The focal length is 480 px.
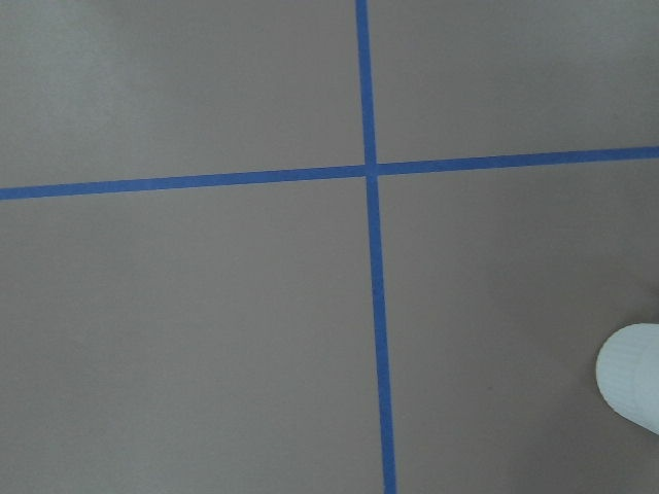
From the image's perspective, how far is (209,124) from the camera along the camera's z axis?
0.40 meters

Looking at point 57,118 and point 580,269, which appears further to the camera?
point 57,118

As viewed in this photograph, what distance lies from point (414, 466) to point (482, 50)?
0.34 metres

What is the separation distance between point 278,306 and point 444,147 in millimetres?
189

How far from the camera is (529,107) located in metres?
0.40

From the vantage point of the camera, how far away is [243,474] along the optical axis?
1.238ft

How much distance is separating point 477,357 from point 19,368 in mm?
371

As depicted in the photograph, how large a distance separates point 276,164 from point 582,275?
26.4 centimetres

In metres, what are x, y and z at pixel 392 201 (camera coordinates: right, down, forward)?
(0.052, -0.040, 0.394)

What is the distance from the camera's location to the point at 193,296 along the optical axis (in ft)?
1.28

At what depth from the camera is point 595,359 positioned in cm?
37.7

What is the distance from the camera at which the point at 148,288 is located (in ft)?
1.29

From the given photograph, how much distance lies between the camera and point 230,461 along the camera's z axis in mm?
379

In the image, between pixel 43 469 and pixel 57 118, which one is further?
pixel 57 118

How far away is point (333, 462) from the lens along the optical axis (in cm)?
37.6

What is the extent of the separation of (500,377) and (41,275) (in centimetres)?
38.3

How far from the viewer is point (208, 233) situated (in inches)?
15.59

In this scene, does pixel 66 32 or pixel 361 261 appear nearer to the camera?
pixel 361 261

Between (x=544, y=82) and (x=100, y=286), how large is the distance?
0.41 metres

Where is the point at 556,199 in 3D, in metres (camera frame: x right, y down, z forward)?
(0.184, -0.041, 0.390)

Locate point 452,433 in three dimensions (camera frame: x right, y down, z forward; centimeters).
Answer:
(9.6, 14.4, 37.5)
